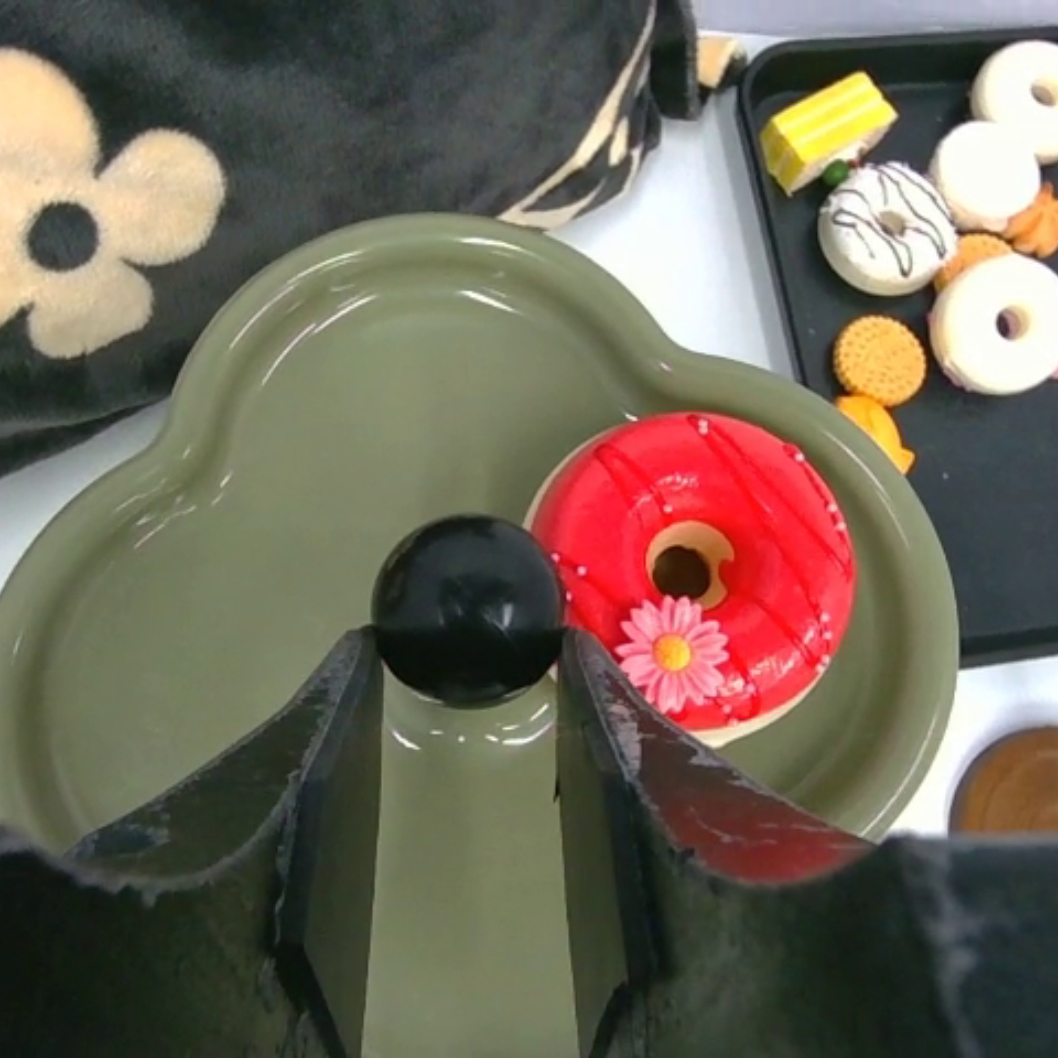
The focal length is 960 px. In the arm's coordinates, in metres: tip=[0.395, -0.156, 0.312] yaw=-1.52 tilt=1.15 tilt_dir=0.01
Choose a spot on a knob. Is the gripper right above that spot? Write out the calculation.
Knob: at (466, 594)
Spot straight below the gripper: (472, 651)
Offset right in the picture ~ -0.003 m
Offset up in the picture ~ 0.006 m
Picture right, in the arm's axes = (cos(yaw), sin(yaw)) = (cos(-1.52), sin(-1.52)) = (0.051, -0.999)
Picture up, in the arm's axes = (-sin(yaw), cos(yaw)) = (0.999, 0.051)
Move = offset right * picture right + offset up * picture up = -0.003 * (0.051, -0.999) + 0.006 * (0.999, 0.051) = (0.006, 0.003) m
Target = tip + move = (0.395, -0.156) + (0.006, 0.003) = (0.401, -0.153) m
Distance to move = sqrt(0.006**2 + 0.003**2) = 0.007 m
Lined up (within 0.02 m)? 0.007 < 0.02, so yes
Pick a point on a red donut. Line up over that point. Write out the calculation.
Red donut: at (686, 523)
Spot straight below the gripper: (472, 651)
Offset right in the picture ~ 0.044 m
Offset up in the picture ~ 0.029 m
Picture right, in the arm's axes = (cos(yaw), sin(yaw)) = (cos(-1.52), sin(-1.52)) = (0.051, -0.999)
Picture up, in the arm's axes = (-sin(yaw), cos(yaw)) = (0.999, 0.051)
Move = offset right * picture right + offset up * picture up = 0.044 * (0.051, -0.999) + 0.029 * (0.999, 0.051) = (0.031, -0.042) m
Target = tip + move = (0.395, -0.156) + (0.031, -0.042) = (0.426, -0.198) m
Distance to move = sqrt(0.031**2 + (-0.042)**2) = 0.052 m
Lined up before moving (within 0.02 m)? 0.052 >= 0.02, so no
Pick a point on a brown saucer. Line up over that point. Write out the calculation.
Brown saucer: at (1050, 783)
Spot straight below the gripper: (472, 651)
Offset right in the picture ~ 0.299 m
Offset up in the picture ~ -0.019 m
Picture right, in the arm's axes = (cos(yaw), sin(yaw)) = (cos(-1.52), sin(-1.52)) = (0.051, -0.999)
Picture up, in the arm's axes = (-sin(yaw), cos(yaw)) = (0.999, 0.051)
Move = offset right * picture right + offset up * picture up = 0.299 * (0.051, -0.999) + (-0.019) * (0.999, 0.051) = (-0.004, -0.300) m
Target = tip + move = (0.395, -0.156) + (-0.004, -0.300) = (0.391, -0.456) m
Distance to move = sqrt((-0.004)**2 + (-0.300)**2) = 0.300 m
Lined up before moving (within 0.02 m)? 0.300 >= 0.02, so no
